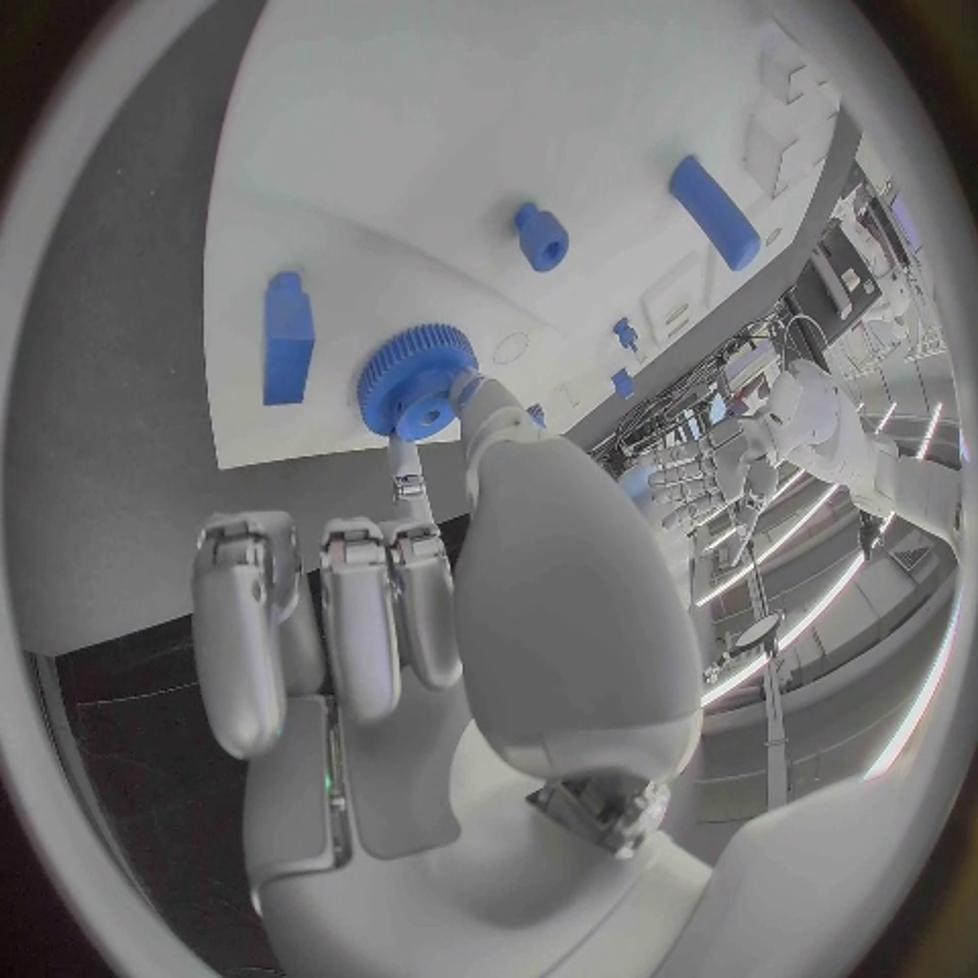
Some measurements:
Direction check: does moving the blue block at column 288, row 337 to the small blue peg at column 538, row 233 mean going left or right in the image?
Answer: Right
To reach where the gear at column 416, row 379 sits, must the blue block at column 288, row 337 move closer to the camera or farther from the camera?
Answer: Farther
In comparison to the gear at column 416, row 379, how is the small blue peg at column 538, row 233 placed relative to the camera: closer or farther?
Answer: Closer
